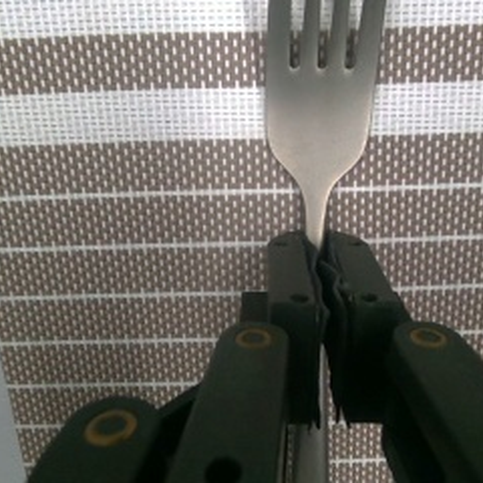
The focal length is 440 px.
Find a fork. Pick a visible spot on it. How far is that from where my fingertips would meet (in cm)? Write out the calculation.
Where the fingertips would meet: pixel (309, 266), depth ≈ 11.2 cm
Fork: pixel (318, 109), depth ≈ 9.7 cm
Ahead = object depth - fingertip depth = 9.7 - 11.2 = -1.5 cm
Right of the fingertips ≈ 0.1 cm
Down from the fingertips ≈ -3.6 cm
Distance = √(ahead² + right² + down²) = √((-1.5)² + 0.1² + (-3.6)²) = 3.9 cm
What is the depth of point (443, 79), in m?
0.10
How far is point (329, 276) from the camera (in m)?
0.08
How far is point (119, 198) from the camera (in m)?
0.10
